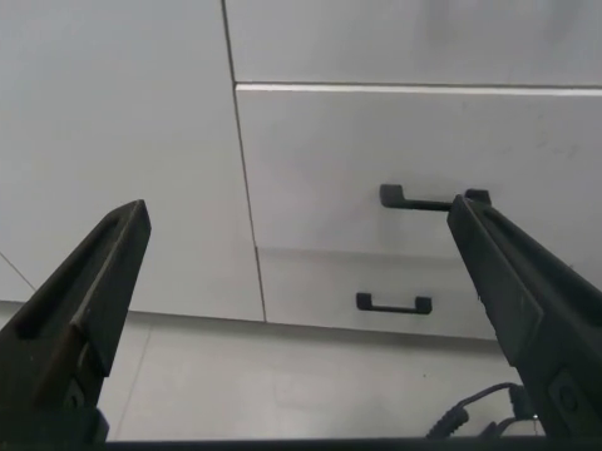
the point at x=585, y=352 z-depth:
3.1 inches
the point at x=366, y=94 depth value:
13.9 inches
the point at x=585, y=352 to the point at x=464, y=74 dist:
12.1 inches
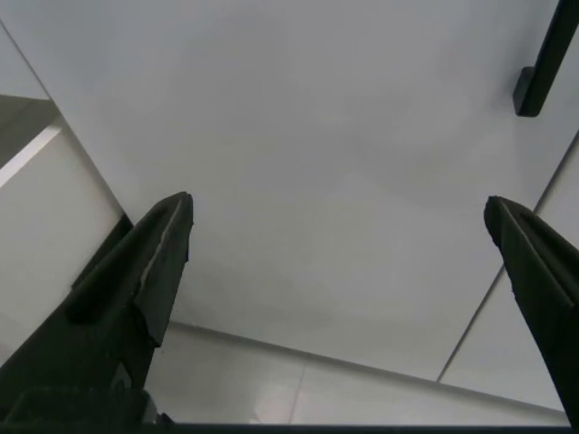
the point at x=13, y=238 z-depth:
14.4 inches
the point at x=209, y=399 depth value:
21.6 inches
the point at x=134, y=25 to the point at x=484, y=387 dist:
20.8 inches
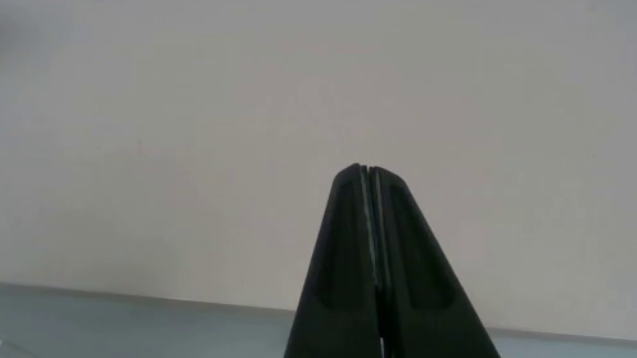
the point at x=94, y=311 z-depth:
13.1 inches
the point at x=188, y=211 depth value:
13.8 inches
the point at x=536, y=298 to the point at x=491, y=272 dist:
1.5 inches
